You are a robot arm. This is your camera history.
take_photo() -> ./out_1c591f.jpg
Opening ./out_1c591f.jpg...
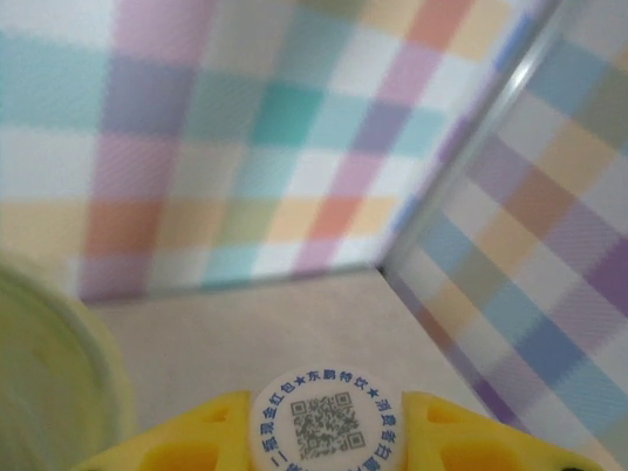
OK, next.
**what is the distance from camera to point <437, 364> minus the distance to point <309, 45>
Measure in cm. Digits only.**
25.7

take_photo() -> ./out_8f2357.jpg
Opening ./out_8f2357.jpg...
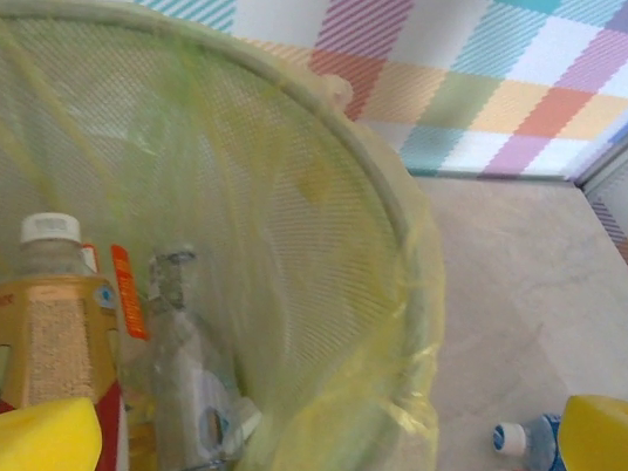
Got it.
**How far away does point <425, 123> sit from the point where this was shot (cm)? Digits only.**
62.0

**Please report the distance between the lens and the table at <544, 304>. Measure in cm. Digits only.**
61.3

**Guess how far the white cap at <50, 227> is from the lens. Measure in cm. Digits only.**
27.3

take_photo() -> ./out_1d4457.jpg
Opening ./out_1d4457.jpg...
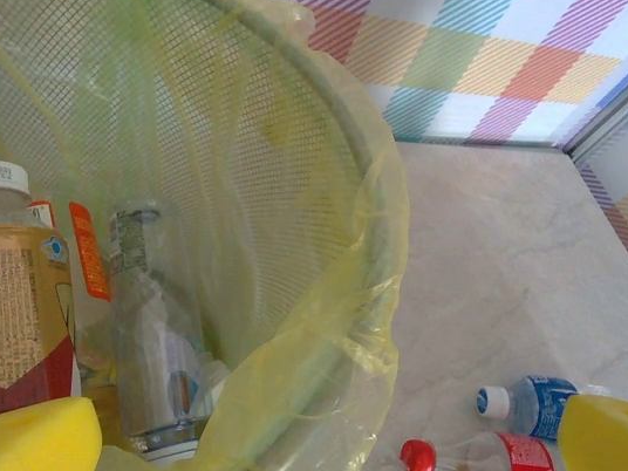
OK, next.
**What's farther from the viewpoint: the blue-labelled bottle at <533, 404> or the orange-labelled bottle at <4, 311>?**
blue-labelled bottle

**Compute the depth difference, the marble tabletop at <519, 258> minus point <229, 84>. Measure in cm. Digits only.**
35.6

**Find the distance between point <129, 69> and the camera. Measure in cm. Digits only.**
26.4

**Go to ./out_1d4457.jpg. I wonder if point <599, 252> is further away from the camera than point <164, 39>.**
Yes.

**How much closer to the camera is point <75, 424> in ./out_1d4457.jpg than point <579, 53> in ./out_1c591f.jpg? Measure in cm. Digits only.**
60.7

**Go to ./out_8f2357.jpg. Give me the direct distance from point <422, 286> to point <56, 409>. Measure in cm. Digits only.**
13.8

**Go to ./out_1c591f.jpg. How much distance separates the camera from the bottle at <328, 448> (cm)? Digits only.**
6.9

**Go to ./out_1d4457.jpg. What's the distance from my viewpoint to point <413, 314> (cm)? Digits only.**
50.5

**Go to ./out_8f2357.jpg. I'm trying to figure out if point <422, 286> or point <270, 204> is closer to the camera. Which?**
point <422, 286>

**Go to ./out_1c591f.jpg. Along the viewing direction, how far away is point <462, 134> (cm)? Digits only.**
81.8

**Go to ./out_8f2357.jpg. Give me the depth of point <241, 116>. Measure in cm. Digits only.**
26.9

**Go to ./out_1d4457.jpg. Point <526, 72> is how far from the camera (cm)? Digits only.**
63.8

